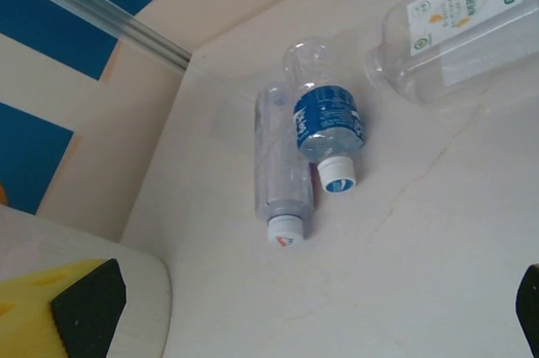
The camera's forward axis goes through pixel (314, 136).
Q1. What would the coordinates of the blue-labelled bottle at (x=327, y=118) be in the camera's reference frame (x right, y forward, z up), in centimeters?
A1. (1.1, 35.6, 1.6)

